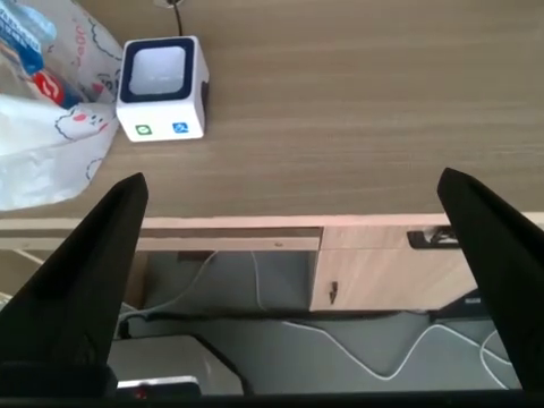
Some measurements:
Relative to the camera, the spot at <404, 112> sits at a depth of 45.6 cm.
In this image, the depth of the spot at <515, 104> is roughly 45.6 cm.
Between the spot at <23, 232> and the spot at <362, 197>, the one closer to the camera is the spot at <362, 197>.
Relative to the camera, the spot at <2, 54> sits at a depth of 35.2 cm.
The spot at <515, 104> and the spot at <362, 197> are 23.6 cm apart.
In camera coordinates, the spot at <511, 64> has a depth of 48.6 cm.
The spot at <381, 125> lies at roughly 44.9 cm from the camera.
The actual distance between the spot at <2, 54> and the spot at <511, 64> is close to 59.4 cm.
